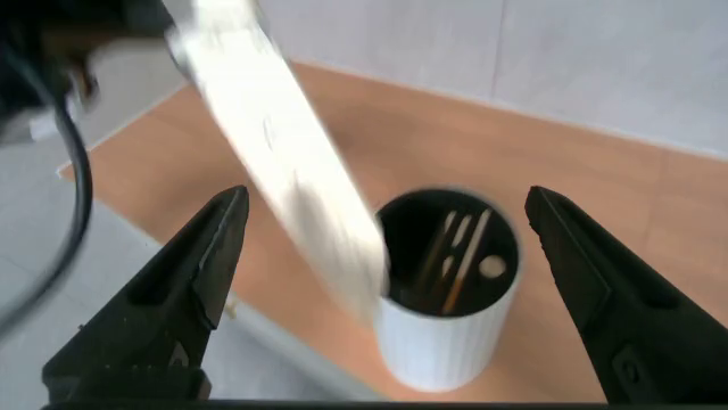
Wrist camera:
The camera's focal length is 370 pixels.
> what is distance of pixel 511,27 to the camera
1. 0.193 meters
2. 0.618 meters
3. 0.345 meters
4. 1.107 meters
2
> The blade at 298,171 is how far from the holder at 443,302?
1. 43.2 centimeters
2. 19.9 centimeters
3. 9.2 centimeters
2
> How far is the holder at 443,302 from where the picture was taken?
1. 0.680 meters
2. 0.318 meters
2
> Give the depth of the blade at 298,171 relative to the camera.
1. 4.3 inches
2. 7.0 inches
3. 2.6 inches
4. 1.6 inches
2
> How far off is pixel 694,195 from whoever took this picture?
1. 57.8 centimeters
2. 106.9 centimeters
1
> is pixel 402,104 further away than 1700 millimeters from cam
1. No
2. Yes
1
